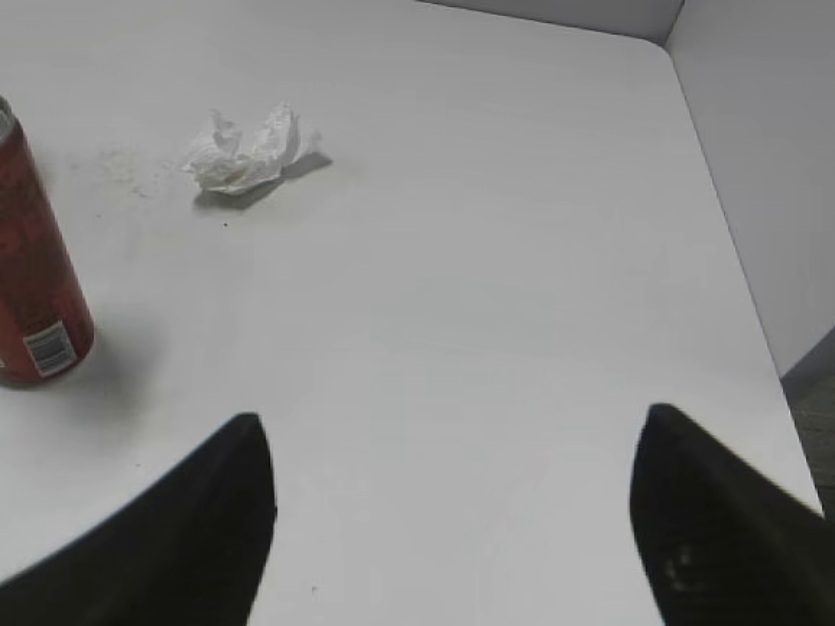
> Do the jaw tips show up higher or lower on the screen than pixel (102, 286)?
lower
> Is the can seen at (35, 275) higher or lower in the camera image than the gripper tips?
higher
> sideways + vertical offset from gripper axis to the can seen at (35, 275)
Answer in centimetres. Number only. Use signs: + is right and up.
-18.0, -3.7
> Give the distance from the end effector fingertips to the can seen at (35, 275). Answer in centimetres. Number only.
26.9
